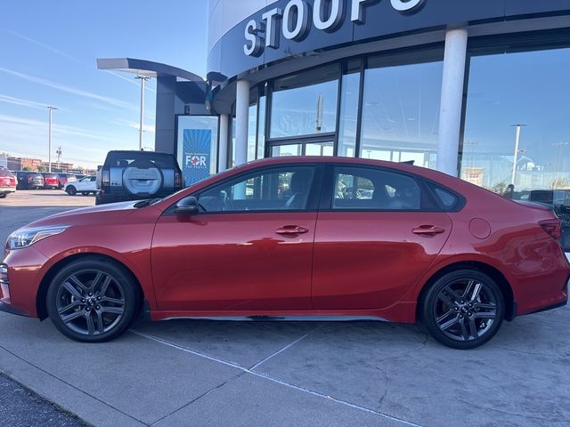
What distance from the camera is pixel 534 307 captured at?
3.71m

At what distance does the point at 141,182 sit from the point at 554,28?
8.41 m

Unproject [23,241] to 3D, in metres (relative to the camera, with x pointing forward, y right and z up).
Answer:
(3.62, -2.25, -0.24)

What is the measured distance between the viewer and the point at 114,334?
361cm

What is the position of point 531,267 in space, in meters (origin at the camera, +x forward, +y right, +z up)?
(3.65, 2.14, -0.47)

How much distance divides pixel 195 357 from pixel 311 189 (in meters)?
1.71

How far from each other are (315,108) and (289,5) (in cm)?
271

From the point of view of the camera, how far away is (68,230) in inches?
139

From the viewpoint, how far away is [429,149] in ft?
28.6

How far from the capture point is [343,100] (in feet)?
31.5

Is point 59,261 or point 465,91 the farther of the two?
point 465,91

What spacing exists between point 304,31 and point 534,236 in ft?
20.0

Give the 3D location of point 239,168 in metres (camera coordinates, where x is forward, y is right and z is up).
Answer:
(3.75, -0.41, 0.40)

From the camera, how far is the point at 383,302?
364 centimetres

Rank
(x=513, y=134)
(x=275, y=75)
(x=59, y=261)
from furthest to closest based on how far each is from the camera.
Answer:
(x=275, y=75), (x=513, y=134), (x=59, y=261)

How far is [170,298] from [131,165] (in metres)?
6.60

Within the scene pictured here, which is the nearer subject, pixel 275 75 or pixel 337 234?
pixel 337 234

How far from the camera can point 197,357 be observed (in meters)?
3.41

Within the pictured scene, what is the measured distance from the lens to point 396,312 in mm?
3660

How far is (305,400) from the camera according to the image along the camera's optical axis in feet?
9.24

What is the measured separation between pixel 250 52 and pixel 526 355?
27.2 feet

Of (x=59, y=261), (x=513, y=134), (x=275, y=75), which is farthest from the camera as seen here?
(x=275, y=75)

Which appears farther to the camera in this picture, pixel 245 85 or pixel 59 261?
pixel 245 85
